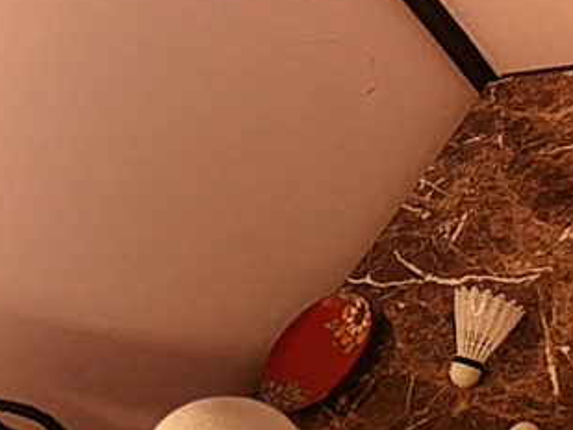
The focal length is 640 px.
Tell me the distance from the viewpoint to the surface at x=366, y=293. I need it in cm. 72.7
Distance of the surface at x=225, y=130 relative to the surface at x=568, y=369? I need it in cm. 47.4
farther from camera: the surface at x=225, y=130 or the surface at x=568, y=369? surface at x=225, y=130
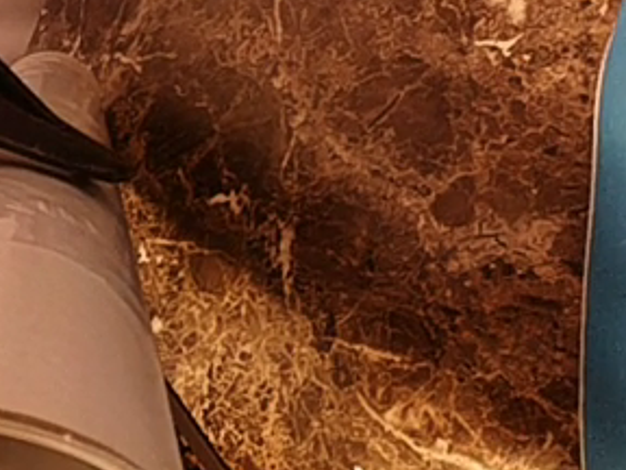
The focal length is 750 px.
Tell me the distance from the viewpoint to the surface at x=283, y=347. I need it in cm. 26.9
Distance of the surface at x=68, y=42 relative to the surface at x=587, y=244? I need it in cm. 45.2
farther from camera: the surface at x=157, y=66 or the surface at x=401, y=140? surface at x=157, y=66
